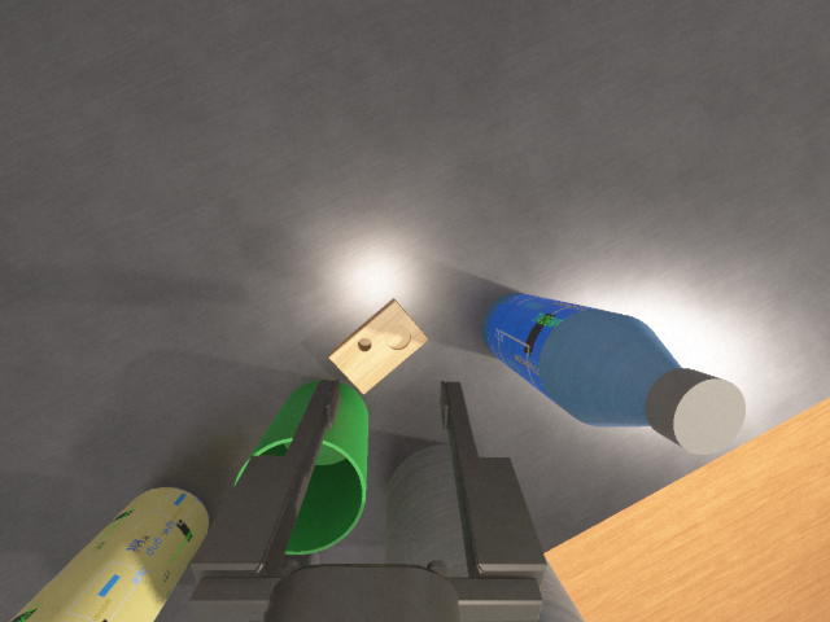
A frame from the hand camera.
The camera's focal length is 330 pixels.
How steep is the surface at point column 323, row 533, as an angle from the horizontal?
90 deg
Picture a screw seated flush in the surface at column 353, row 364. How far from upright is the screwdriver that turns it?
0 deg
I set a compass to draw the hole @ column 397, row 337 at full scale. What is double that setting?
2.1 cm
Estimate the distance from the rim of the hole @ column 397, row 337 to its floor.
0.5 cm
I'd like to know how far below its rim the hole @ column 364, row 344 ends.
2.0 cm
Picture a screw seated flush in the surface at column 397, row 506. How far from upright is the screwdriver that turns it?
87 deg
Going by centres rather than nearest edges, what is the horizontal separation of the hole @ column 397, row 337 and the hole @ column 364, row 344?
2.6 cm
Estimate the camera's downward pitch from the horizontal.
79 deg
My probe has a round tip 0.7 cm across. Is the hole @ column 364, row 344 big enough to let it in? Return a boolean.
true
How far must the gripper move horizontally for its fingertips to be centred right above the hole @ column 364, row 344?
1.6 cm
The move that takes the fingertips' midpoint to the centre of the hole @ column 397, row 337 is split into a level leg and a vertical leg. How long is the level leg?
1.3 cm
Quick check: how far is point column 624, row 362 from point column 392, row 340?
16.2 cm
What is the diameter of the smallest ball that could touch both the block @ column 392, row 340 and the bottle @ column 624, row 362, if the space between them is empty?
5.0 cm
